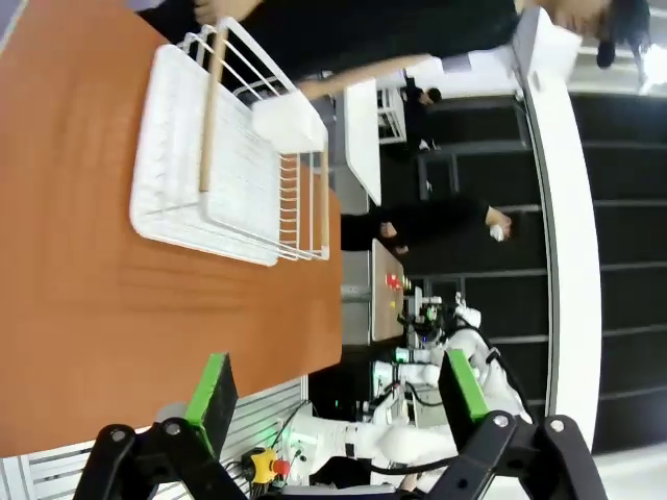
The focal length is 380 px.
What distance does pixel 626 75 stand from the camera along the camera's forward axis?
3.62 metres

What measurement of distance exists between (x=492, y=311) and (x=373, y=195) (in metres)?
3.57

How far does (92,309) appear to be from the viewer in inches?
15.12

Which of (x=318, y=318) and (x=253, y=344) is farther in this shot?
(x=318, y=318)

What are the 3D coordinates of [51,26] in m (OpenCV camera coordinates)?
(-0.334, -0.272, 0.296)

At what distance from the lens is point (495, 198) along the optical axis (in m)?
4.70

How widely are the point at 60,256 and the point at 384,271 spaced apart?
2.29 metres

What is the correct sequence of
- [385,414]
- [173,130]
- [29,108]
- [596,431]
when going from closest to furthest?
[29,108]
[173,130]
[385,414]
[596,431]

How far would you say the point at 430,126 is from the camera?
501.3cm

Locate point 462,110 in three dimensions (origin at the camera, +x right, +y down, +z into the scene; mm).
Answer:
(1832, -2048, 4872)

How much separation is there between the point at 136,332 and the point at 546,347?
5015 mm

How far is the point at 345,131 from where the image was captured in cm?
138.6

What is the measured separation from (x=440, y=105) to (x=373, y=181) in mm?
3898

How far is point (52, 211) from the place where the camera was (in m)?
0.33

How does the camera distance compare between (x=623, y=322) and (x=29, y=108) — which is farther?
(x=623, y=322)

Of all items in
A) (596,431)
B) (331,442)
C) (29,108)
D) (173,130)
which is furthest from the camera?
(596,431)

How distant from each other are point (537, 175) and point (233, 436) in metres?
5.00

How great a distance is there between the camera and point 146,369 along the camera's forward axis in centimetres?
45.9

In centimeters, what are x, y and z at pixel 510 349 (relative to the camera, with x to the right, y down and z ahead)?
(231.0, 121.9, 445.5)

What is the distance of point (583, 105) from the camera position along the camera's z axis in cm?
416.7

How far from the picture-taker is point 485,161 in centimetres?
475.3

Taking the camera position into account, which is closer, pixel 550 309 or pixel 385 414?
pixel 385 414

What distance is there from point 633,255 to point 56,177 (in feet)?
17.84
